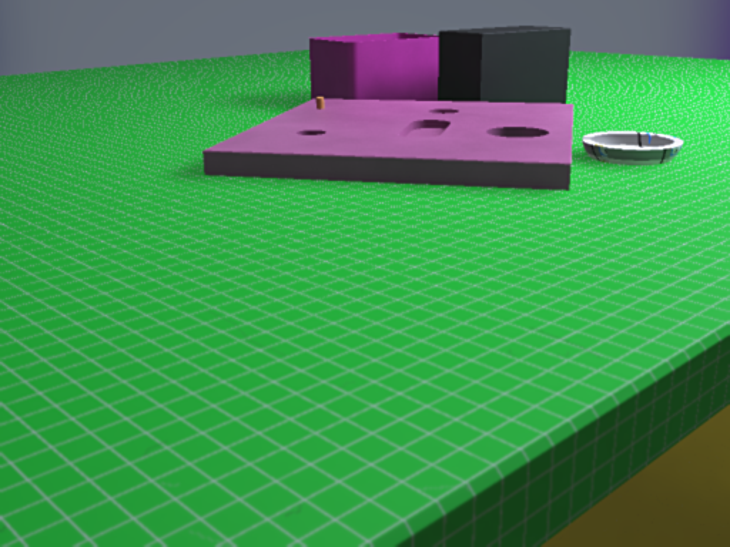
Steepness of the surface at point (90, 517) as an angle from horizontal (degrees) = 0
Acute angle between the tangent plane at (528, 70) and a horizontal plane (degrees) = 90
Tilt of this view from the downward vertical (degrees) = 71
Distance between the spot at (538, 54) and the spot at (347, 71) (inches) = 5.8
